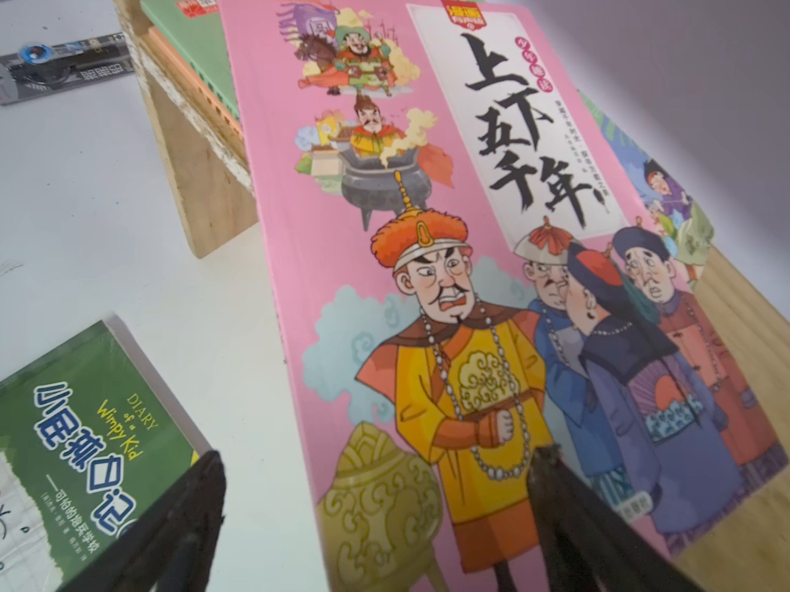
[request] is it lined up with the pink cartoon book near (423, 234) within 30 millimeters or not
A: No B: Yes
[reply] A: No
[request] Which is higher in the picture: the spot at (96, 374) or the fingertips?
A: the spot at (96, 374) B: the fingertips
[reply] A: the spot at (96, 374)
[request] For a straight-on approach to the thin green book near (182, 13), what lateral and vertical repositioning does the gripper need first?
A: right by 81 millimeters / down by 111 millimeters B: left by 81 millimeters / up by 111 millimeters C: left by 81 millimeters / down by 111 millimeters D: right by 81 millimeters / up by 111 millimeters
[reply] B: left by 81 millimeters / up by 111 millimeters
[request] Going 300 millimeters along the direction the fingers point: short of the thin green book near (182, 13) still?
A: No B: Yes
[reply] A: No
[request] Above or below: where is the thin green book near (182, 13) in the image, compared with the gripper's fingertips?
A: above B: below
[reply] A: above
